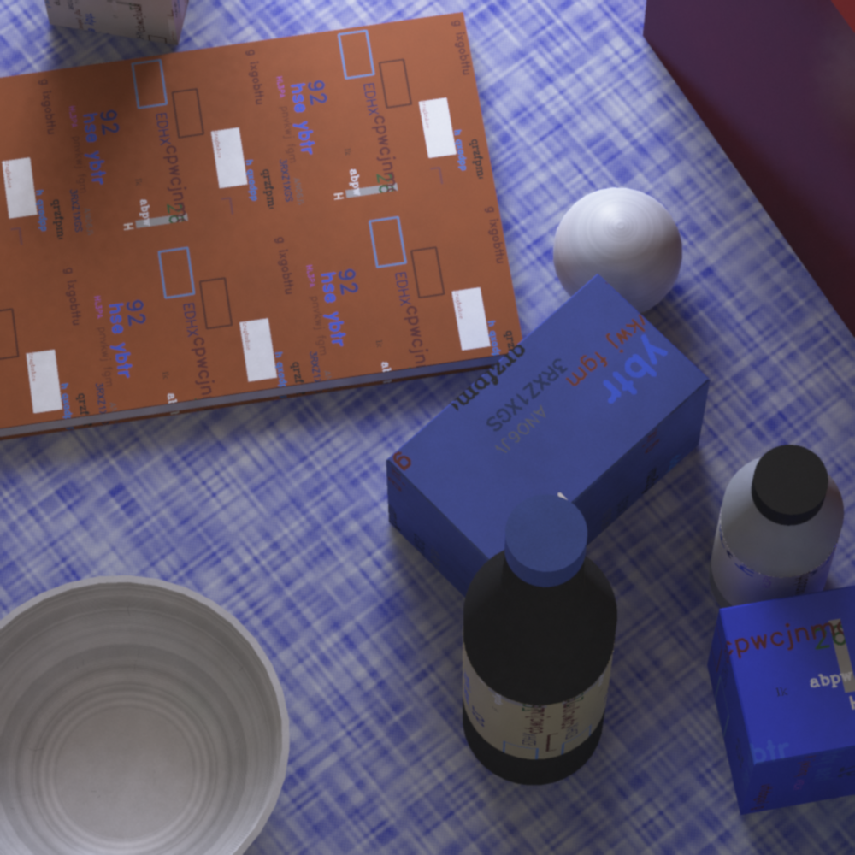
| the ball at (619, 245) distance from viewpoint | 1.54 metres |
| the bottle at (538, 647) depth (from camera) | 1.36 metres |
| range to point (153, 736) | 1.51 metres |
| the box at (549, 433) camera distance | 1.49 metres |
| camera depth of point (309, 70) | 1.62 metres |
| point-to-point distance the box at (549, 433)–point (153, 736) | 0.21 metres |
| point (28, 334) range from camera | 1.57 metres |
